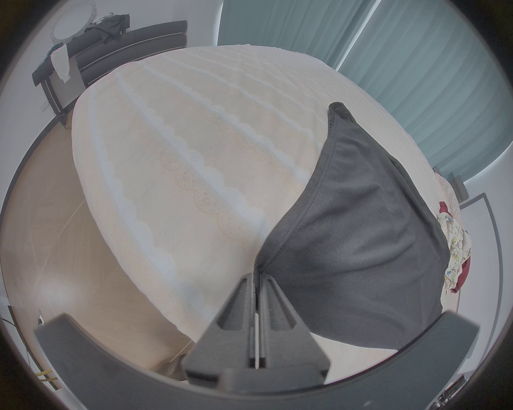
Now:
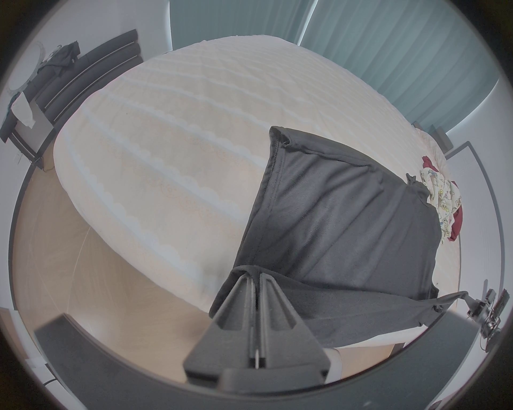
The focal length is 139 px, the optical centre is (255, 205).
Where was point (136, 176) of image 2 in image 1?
[140, 139]
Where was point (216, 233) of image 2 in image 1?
[208, 225]
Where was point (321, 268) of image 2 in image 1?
[333, 303]
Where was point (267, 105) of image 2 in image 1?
[300, 108]
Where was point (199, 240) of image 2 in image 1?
[184, 228]
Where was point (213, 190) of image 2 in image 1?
[219, 173]
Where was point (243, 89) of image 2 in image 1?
[278, 89]
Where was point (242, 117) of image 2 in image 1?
[272, 111]
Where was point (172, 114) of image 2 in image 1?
[199, 92]
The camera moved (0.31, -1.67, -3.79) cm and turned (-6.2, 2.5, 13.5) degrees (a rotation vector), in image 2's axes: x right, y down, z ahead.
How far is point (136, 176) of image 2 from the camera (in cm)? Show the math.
In image 1: (140, 139)
Lens distortion: too large to triangulate
Depth ~ 14.5 cm
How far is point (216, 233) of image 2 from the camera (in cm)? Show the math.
In image 1: (208, 225)
Lens distortion: small
With the camera's turn undone = (208, 225) rotated by (6.2, -2.5, -13.5) degrees = (206, 221)
Shift in y = 221 - 233 = -12 px
Pixels from centre = 221 - 205 = 16 px
Depth = (focal length * move down - pixels from centre * move ahead) / shift = (139 * (-1.67) - 16 * (-3.79)) / (-12) = (-232.13 - (-60.64)) / (-12) = -171.49 / (-12) = 14.3 cm
